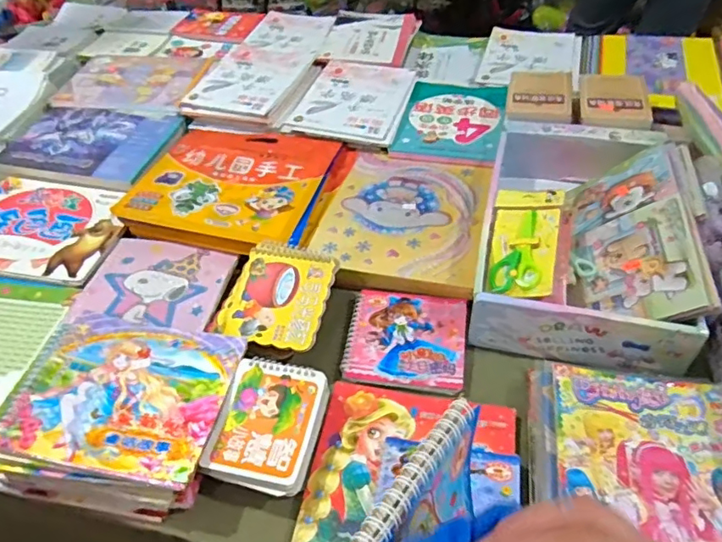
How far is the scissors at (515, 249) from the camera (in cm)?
71.1
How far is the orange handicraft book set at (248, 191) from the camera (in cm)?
90.4
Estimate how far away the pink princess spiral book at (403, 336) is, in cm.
70.6
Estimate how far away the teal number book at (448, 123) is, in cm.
102.2
